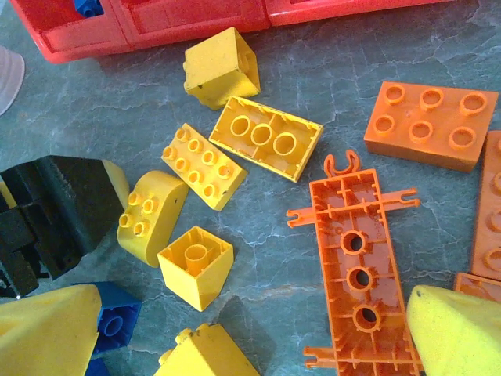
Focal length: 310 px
- Going to the hollow yellow block at (264, 137) after the rounded yellow brick at (148, 215), would the gripper head right or left?
Options: right | left
- right
- Which word wrongly describes where the rounded yellow brick at (148, 215) is relative to the hollow yellow block at (264, 137), left or right?
Options: right | left
- right
